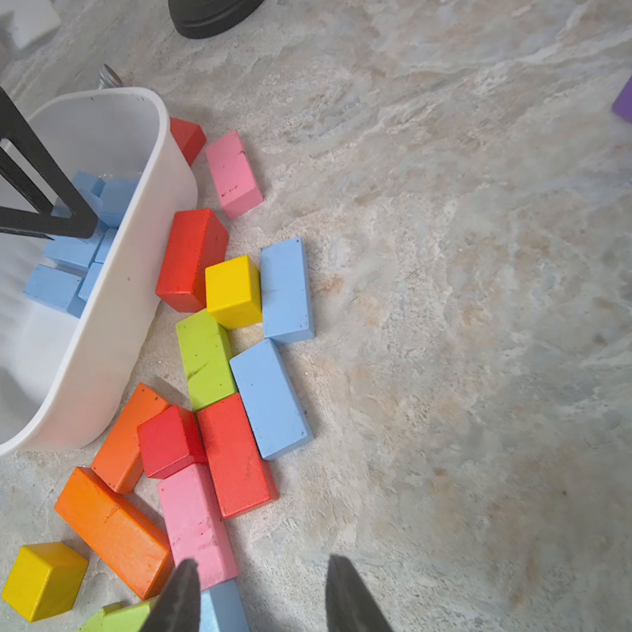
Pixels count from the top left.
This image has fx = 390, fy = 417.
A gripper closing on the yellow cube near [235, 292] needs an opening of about 3 cm.
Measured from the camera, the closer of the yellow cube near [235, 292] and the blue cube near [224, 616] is the blue cube.
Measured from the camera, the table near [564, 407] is 18 cm away.
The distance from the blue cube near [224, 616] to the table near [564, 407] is 19 cm.
